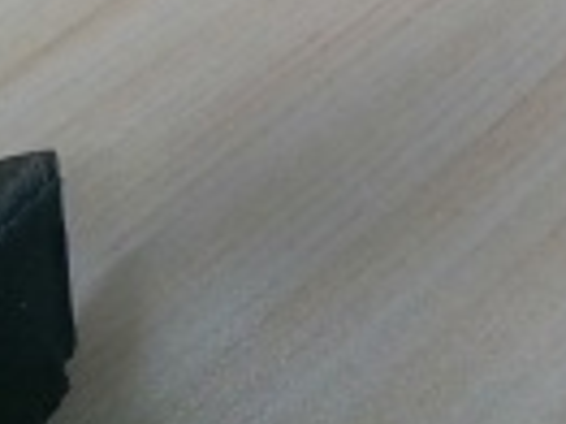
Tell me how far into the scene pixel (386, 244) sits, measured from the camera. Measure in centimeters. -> about 11.6 cm
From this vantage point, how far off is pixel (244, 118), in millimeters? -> about 126 mm
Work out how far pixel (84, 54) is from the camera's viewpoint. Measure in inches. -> about 5.2 in
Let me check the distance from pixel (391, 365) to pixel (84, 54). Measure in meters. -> about 0.061 m
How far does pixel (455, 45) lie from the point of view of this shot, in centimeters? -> about 12.8 cm
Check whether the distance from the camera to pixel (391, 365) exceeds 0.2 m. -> no
